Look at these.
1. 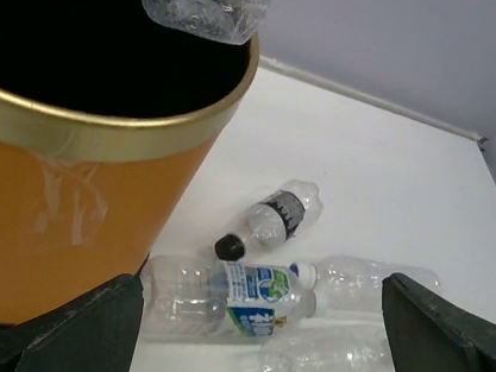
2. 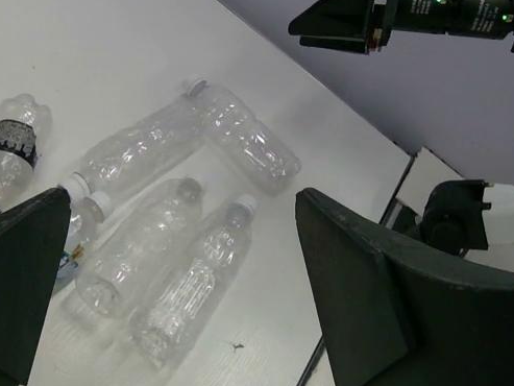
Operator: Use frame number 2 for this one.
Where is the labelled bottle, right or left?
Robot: left
